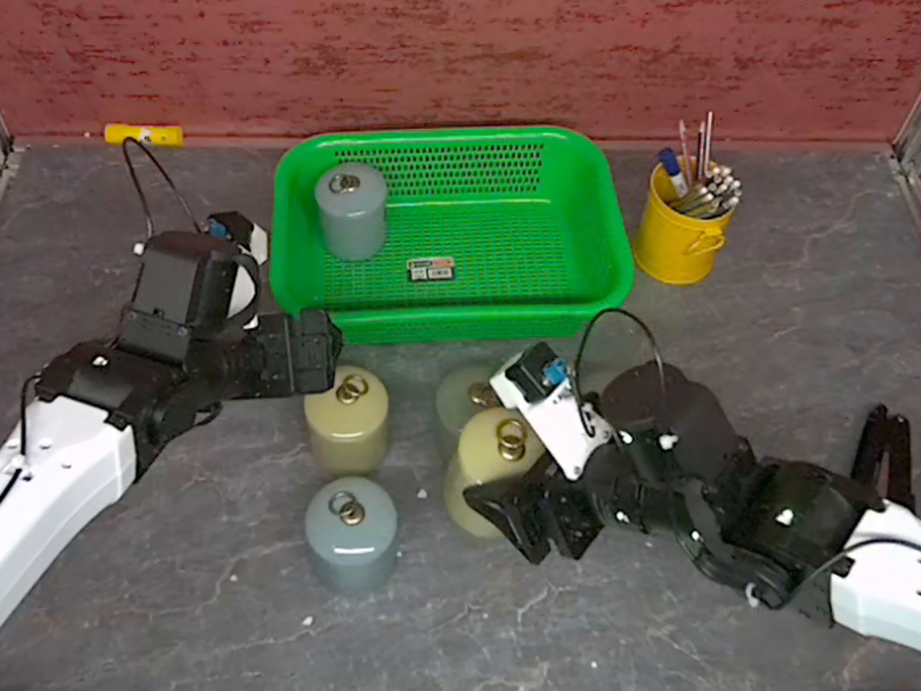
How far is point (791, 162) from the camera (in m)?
1.227
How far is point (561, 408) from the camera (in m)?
0.666
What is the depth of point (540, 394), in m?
0.667
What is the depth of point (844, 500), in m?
0.565
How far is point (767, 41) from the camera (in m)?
1.149
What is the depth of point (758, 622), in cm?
86.3
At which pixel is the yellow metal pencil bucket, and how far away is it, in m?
(678, 246), 1.048 m
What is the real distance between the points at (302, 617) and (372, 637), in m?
0.066
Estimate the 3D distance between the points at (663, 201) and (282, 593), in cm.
55.1
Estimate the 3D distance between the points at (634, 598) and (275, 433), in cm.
37.8
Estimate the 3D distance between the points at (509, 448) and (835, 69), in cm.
72.6
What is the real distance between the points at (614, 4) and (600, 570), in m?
0.615
